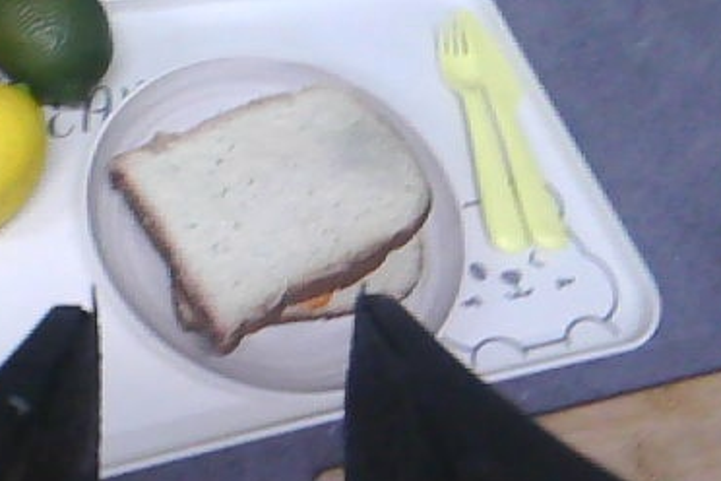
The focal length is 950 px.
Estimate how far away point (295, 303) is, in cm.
42.9
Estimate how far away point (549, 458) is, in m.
0.078
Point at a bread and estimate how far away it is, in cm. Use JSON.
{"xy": [268, 206], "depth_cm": 44.5}
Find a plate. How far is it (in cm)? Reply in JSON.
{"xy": [303, 355], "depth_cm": 46.3}
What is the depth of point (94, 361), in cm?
11.2
